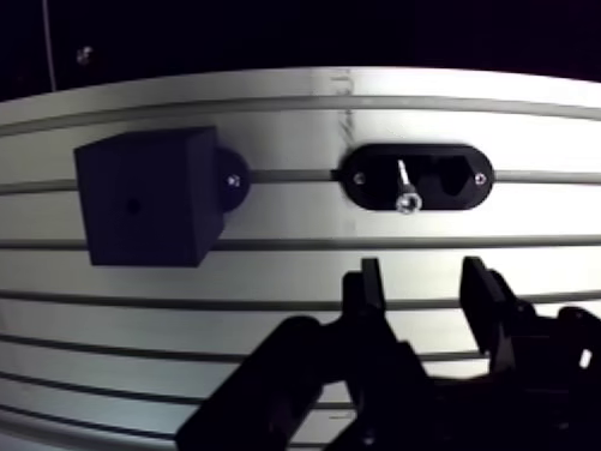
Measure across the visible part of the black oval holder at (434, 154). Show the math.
True size: about 11.4 cm
Edge pixels: (332, 178), (496, 178)
Size in the image = 496 - 332 = 164 px
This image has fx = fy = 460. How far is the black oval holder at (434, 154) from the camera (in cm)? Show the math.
Depth = focal length * true size / size in the image = 460 * 11.4 / 164 = 32.0 cm
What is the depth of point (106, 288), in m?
0.342
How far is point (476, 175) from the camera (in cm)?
30.3
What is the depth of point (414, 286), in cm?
34.0
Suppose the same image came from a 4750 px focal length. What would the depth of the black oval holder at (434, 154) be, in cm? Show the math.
Depth = focal length * true size / size in the image = 4750 * 11.4 / 164 = 330.2 cm
